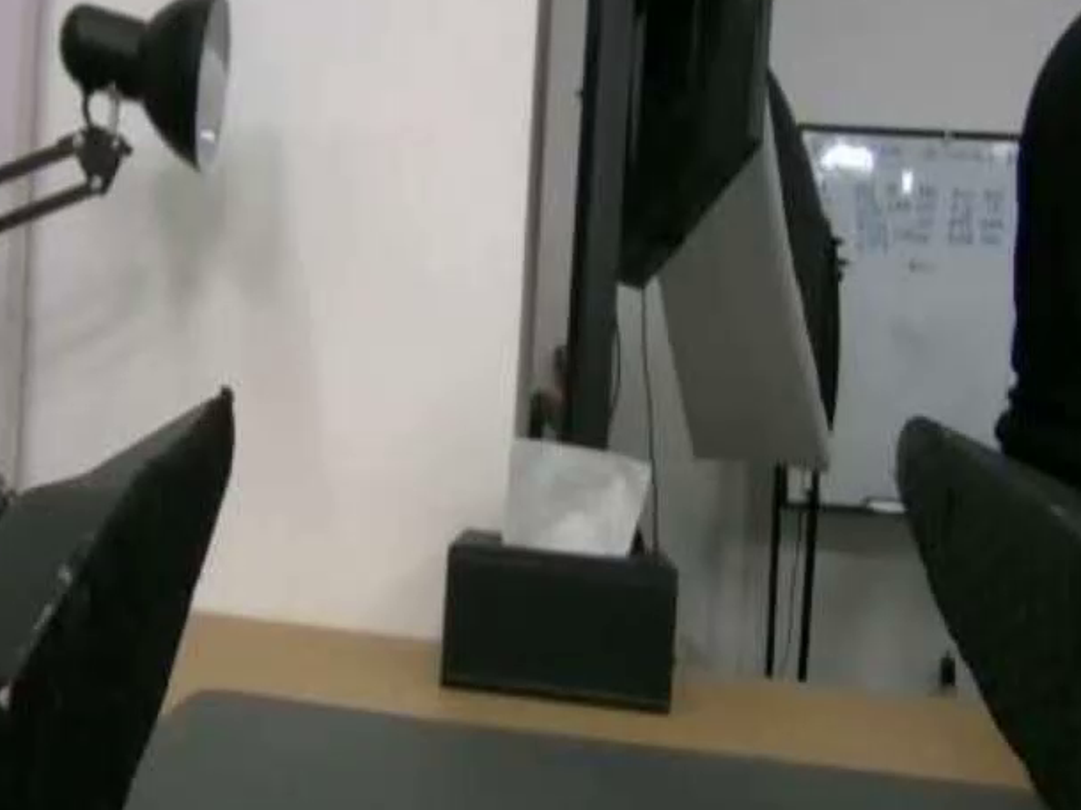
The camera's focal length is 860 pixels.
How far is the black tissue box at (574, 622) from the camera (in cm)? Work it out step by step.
Actual size: about 19.3 cm
Opposite edges: (446, 607), (674, 635)
Size in the image = sqrt((674 - 446)^2 + (635 - 607)^2) = 230 px
Depth = focal length * actual size / size in the image = 860 * 19.3 / 230 = 72.2 cm
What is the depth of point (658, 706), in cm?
72.1
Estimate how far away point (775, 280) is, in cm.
177.3
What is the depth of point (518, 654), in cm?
73.0
